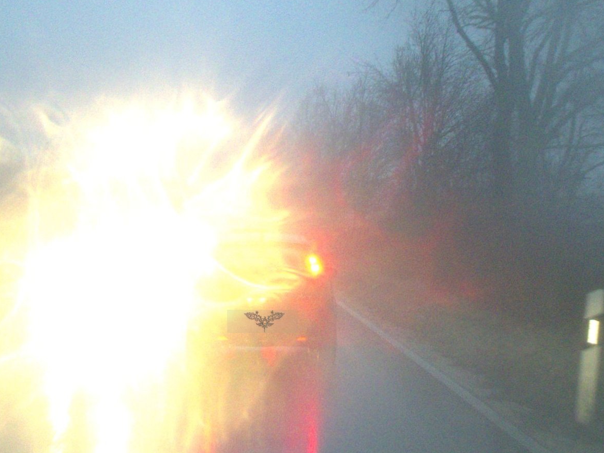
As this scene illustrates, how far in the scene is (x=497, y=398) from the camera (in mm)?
16228

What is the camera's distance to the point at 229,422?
1847 cm

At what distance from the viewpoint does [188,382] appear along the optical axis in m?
18.4

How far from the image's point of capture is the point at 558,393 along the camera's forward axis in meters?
16.2

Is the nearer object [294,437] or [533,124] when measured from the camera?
[294,437]

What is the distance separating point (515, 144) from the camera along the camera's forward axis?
1448 inches

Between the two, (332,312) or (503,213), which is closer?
(332,312)

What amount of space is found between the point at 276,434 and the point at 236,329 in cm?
116

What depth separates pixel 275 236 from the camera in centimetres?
1874

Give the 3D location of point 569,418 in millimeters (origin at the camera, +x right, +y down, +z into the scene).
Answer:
(2089, 1491, 13875)

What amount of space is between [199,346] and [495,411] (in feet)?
15.5

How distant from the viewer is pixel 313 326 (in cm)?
1851

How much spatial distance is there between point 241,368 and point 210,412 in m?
0.57

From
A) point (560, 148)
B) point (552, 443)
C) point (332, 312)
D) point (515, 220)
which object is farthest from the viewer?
point (515, 220)

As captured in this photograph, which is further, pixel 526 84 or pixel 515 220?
pixel 515 220

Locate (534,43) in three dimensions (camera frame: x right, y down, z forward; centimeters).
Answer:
(398, -311, 3049)

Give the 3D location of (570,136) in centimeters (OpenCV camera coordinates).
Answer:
(455, -152, 3017)

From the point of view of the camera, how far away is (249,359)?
18.5 metres

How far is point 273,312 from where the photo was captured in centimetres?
1848

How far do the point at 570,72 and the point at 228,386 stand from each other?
13.7 meters

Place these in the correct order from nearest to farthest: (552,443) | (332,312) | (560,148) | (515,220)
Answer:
1. (552,443)
2. (332,312)
3. (560,148)
4. (515,220)

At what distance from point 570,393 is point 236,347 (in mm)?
5500

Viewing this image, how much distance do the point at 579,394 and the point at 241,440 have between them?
5499mm
